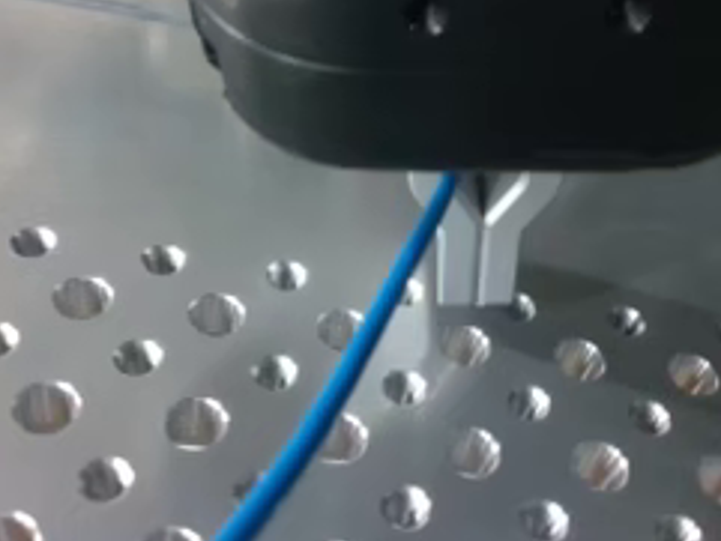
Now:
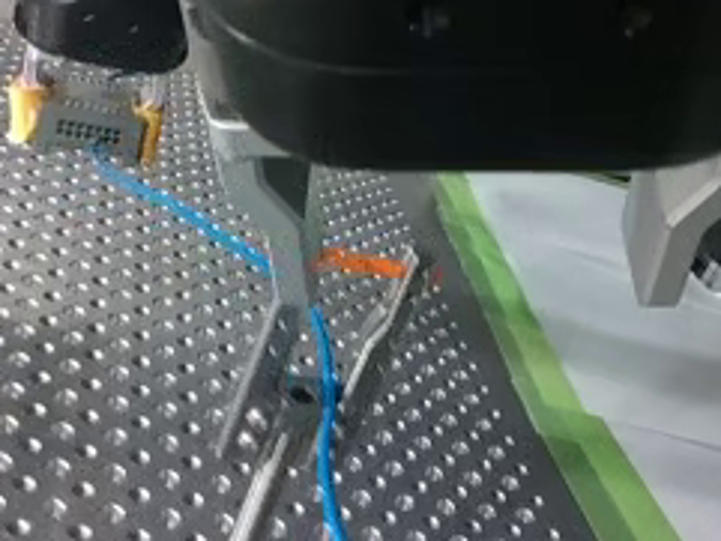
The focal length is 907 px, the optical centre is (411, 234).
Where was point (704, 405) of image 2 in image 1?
out of view
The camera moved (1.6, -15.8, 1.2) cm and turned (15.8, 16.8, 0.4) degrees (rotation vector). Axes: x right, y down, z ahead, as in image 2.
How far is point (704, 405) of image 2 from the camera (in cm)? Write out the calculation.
Same point in image 1: out of view, so can't triangulate
Depth by eye: about 58.2 cm
